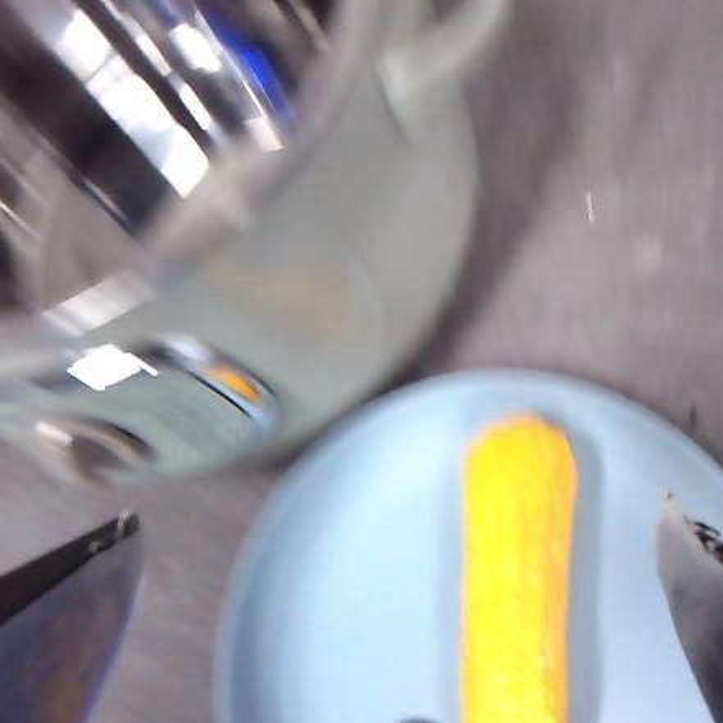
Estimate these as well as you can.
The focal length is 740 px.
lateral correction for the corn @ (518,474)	right
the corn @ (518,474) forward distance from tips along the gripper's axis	10.9 cm
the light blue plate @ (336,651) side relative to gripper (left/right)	left
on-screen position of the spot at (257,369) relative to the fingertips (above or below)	above
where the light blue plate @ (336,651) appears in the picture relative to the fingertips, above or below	below
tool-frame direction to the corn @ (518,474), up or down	down
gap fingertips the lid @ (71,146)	29.8 cm
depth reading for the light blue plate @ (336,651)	28.2 cm
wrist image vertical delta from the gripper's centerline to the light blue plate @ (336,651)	down by 12.2 cm
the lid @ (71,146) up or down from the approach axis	up
